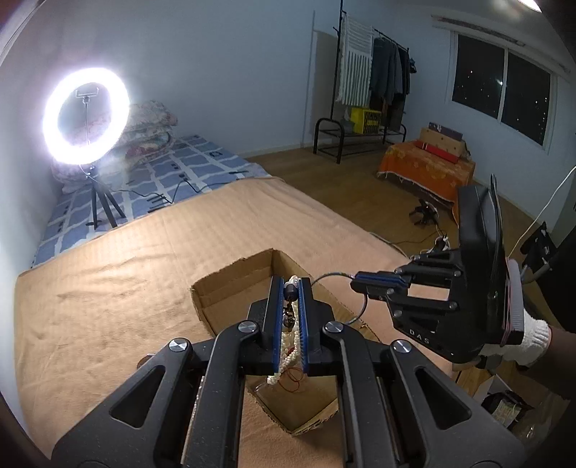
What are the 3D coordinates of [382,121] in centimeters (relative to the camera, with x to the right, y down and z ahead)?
(109.2, -122.3, 220.8)

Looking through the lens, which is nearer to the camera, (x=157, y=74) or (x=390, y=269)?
(x=390, y=269)

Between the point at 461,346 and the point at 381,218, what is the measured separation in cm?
123.0

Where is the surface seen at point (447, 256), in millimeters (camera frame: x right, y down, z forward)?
(164, 31, 185)

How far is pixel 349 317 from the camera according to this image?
0.29 m

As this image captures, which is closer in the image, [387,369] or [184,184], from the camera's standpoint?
[387,369]

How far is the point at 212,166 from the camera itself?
917mm

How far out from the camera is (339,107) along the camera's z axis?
213.9cm

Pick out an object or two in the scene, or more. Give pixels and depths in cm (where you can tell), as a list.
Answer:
- open cardboard box (230, 274): 35.1 cm
- twisted pearl necklace (288, 342)

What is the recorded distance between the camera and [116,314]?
0.30 m

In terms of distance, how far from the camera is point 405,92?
1.88 metres

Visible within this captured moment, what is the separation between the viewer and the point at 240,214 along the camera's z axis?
58.6 cm

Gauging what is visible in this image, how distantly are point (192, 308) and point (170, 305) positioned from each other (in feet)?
0.15

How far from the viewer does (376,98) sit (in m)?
2.12

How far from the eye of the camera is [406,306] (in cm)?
16.0

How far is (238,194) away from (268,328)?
62.3cm

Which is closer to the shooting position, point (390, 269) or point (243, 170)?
point (390, 269)

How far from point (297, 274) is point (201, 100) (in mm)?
1606
